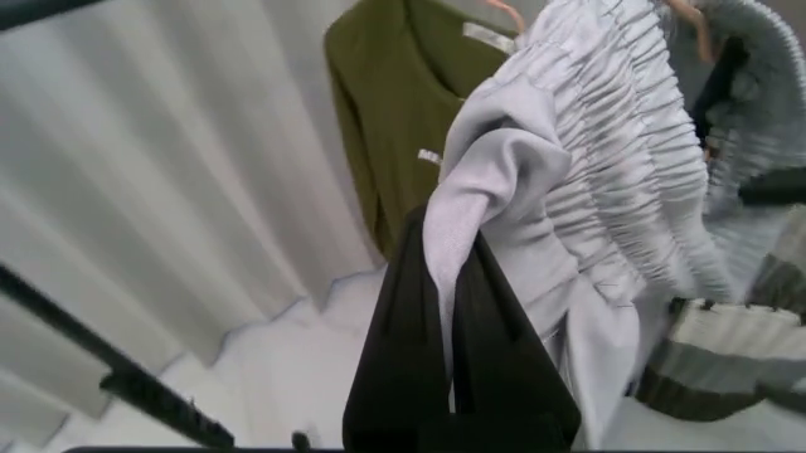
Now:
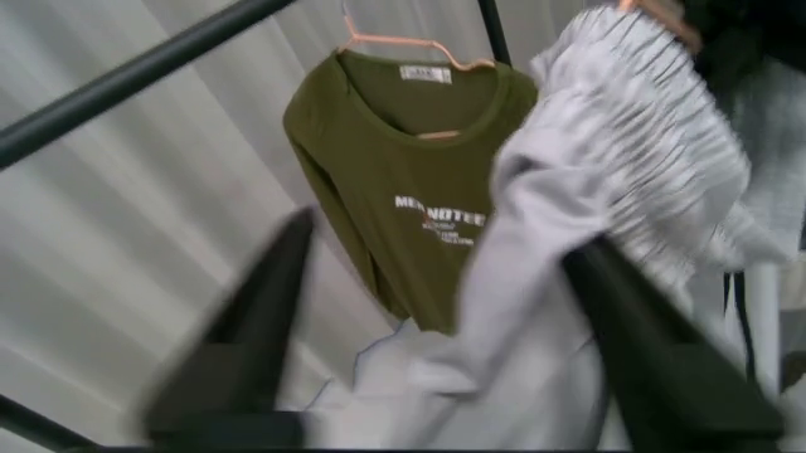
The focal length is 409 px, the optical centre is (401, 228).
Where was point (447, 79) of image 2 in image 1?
[509, 51]
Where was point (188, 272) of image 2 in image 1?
[189, 161]
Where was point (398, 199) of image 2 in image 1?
[422, 151]
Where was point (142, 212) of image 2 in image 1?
[155, 88]
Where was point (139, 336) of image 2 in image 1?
[128, 210]
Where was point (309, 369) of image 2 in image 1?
[285, 282]
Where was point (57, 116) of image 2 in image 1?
out of view
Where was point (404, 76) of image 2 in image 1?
[467, 33]
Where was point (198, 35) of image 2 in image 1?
out of view
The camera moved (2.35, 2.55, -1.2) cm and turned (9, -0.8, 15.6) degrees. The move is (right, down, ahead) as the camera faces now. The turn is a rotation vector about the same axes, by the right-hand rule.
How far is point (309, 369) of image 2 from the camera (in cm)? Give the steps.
Match in image 1: (285, 282)
Lens distortion: small
Corrected for the turn = (285, 282) rotated by (-9, 0.8, -15.6) degrees = (315, 378)
Shift in y = 378 - 369 = 9 px, too small to triangulate
Depth ≈ 139.1 cm
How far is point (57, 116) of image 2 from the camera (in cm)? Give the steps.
Match in image 1: out of view, so can't triangulate
Depth ≈ 33.3 cm
